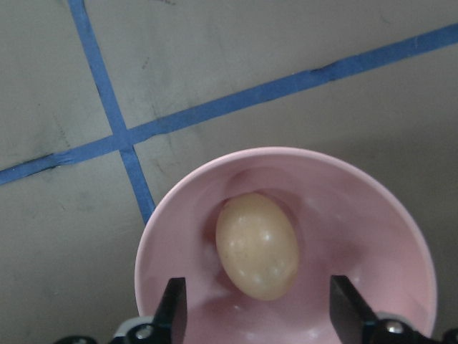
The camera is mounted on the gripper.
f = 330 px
What would you say the width of the egg is? Answer: 42 millimetres
Tell me how far into the scene the egg sits, measured from the camera. Answer: 170 millimetres
